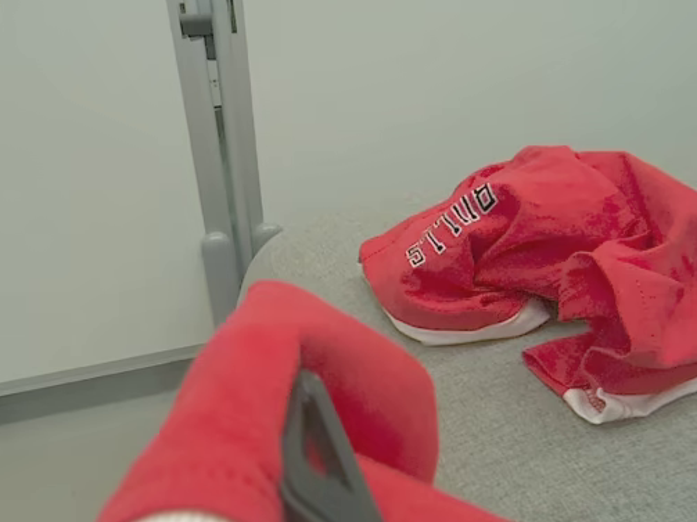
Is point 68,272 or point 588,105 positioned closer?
point 68,272

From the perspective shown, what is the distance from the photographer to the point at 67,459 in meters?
0.820

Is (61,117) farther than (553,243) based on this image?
Yes

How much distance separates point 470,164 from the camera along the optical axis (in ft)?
3.075

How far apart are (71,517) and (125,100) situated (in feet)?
1.601

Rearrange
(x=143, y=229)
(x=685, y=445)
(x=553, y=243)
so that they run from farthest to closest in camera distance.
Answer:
(x=143, y=229)
(x=553, y=243)
(x=685, y=445)

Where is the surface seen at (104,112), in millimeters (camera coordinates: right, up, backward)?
(-280, 170, -768)

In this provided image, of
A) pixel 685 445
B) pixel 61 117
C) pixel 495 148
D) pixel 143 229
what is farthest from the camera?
pixel 495 148

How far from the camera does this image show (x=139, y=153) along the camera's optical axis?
0.798m

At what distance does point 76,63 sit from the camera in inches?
29.15

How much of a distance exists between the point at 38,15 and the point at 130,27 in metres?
0.098

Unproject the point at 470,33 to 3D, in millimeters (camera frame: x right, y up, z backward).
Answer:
(140, 266, -867)

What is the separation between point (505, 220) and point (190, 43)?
0.526 m

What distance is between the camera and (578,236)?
36.5 centimetres

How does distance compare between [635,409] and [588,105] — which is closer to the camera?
[635,409]

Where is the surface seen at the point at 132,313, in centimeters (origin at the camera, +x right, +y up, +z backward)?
(-28.7, -7.0, -87.3)

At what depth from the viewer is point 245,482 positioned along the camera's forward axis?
2.95 inches

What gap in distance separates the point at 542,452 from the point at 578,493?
0.026 metres

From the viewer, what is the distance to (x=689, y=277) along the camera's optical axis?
326 millimetres

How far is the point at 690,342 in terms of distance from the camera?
1.004 feet

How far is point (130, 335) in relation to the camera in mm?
883

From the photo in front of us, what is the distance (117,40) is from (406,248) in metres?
0.505

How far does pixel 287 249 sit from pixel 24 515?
0.481m
